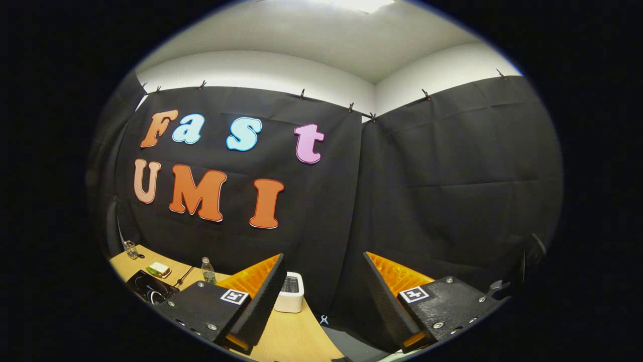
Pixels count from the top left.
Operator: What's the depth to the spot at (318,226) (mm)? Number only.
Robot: 774
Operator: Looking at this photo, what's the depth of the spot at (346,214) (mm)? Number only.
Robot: 797
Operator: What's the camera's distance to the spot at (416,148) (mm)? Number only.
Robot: 563
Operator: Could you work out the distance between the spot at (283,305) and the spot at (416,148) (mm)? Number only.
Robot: 884
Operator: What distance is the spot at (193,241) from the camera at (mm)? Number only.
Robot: 651
